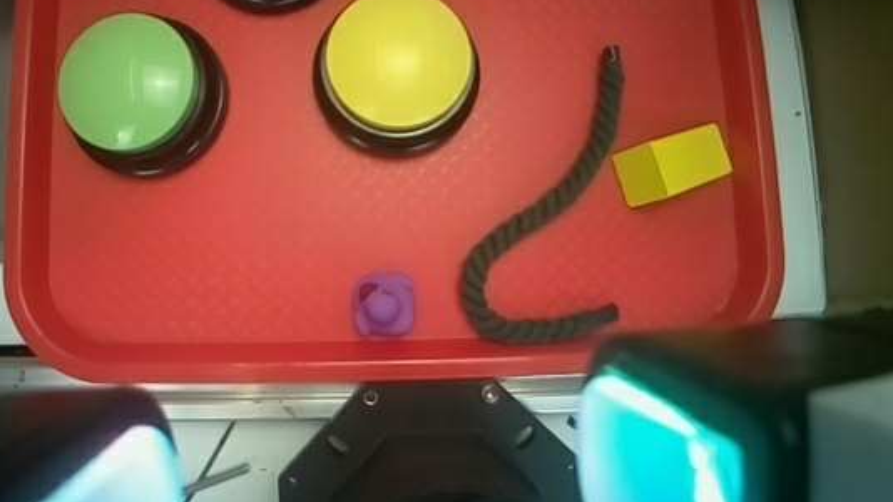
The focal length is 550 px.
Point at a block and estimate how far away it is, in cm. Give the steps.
Pixel: (671, 166)
Endpoints: (620, 183), (726, 147)
Apparent size = sqrt((726 - 620)^2 + (183 - 147)^2) = 112 px
Real size ≈ 6.5 cm
Depth = focal length * real size / apparent size = 550 * 6.5 / 112 = 31.9 cm
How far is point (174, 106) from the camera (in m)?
0.272
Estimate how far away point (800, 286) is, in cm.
31.7
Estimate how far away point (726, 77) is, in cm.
31.5
